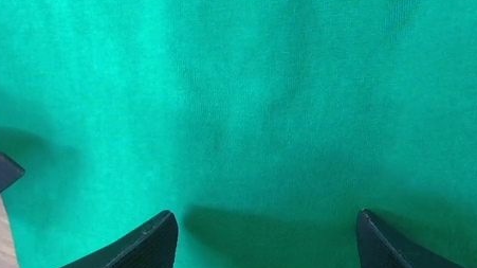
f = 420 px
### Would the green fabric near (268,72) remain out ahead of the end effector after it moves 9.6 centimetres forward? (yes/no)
No.

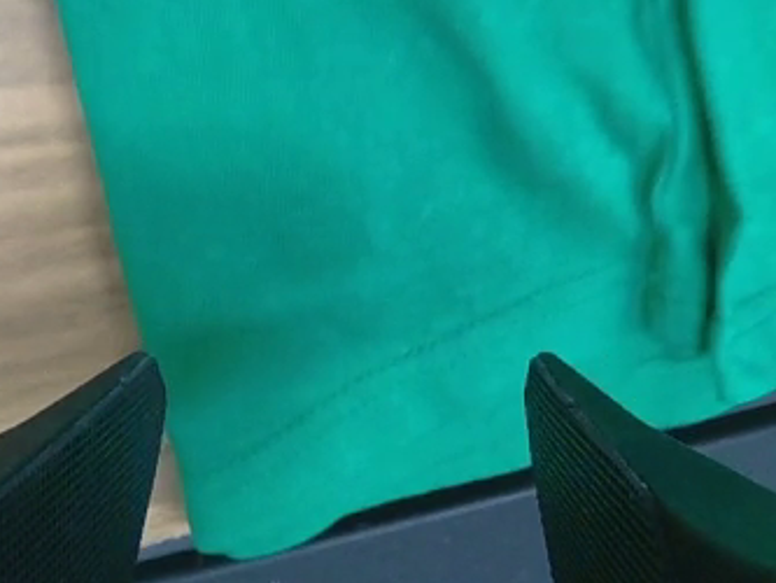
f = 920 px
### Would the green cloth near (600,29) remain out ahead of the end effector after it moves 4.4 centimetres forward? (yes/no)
Yes.

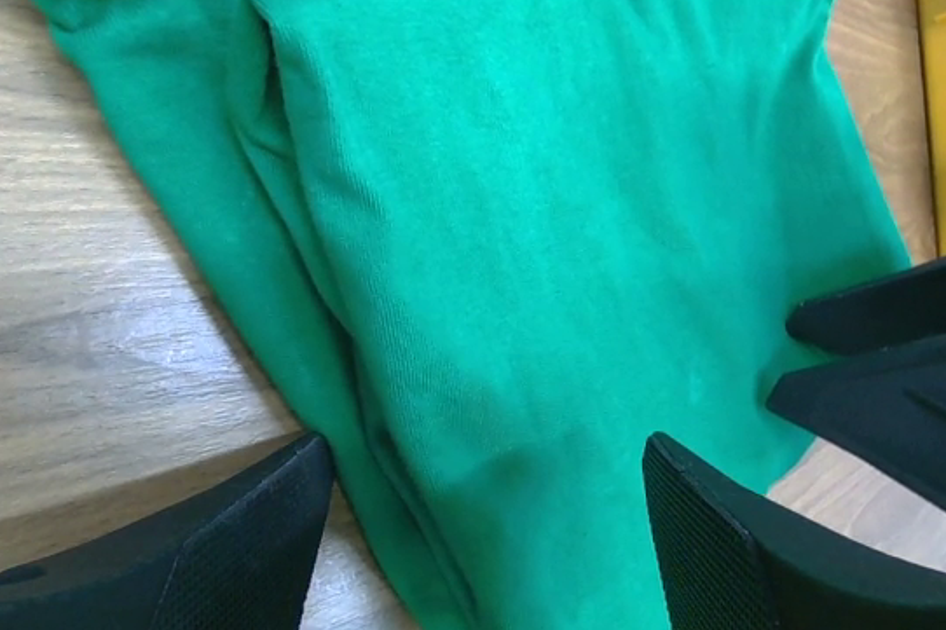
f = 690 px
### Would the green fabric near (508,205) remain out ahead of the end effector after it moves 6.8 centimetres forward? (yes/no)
No.

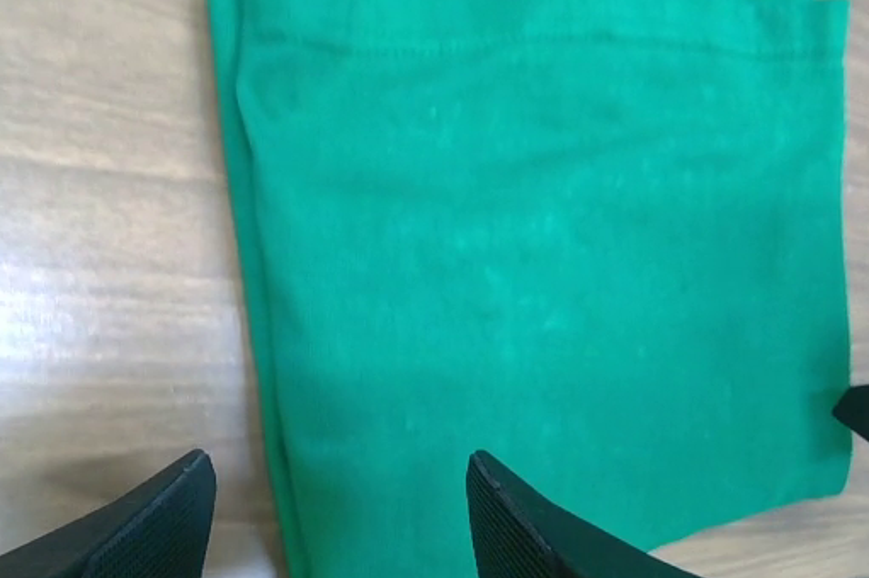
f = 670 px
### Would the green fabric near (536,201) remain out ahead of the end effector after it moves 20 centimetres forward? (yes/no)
No.

